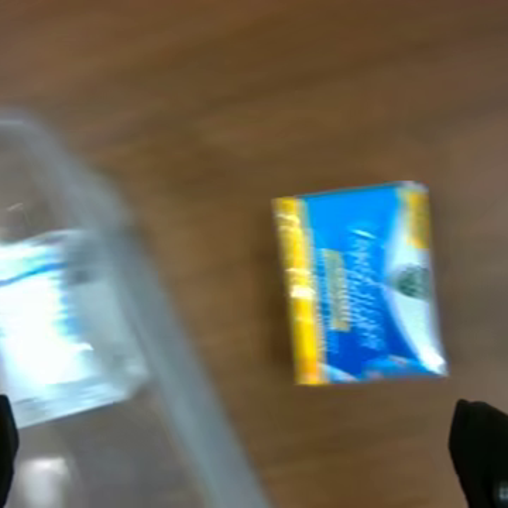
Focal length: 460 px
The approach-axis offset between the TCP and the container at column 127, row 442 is 155 millimetres.
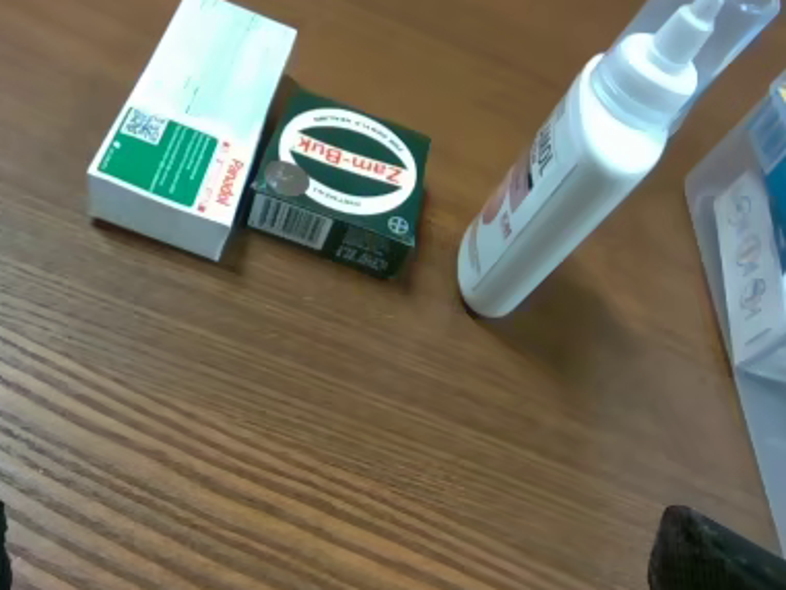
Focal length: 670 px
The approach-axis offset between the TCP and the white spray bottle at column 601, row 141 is 130 millimetres.
